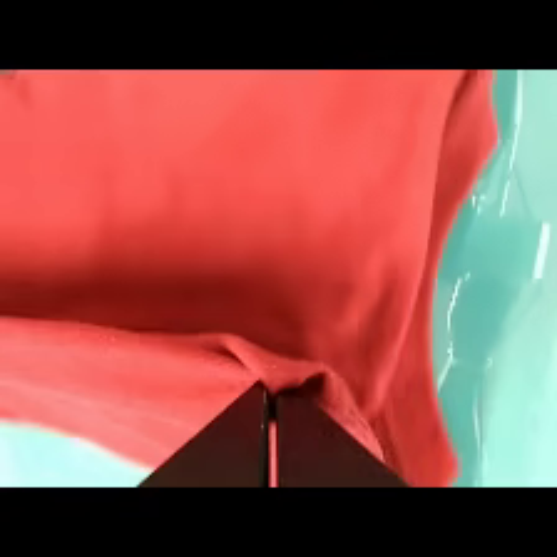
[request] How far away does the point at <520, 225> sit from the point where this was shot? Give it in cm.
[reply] Around 24.6 centimetres.
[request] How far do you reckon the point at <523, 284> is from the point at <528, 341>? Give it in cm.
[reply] Around 2.8 centimetres.
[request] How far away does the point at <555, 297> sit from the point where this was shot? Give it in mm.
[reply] Around 252 millimetres.
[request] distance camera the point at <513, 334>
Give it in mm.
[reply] Around 263 millimetres.
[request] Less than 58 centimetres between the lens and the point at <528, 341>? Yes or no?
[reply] Yes.
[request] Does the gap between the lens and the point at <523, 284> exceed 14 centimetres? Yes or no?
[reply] Yes.
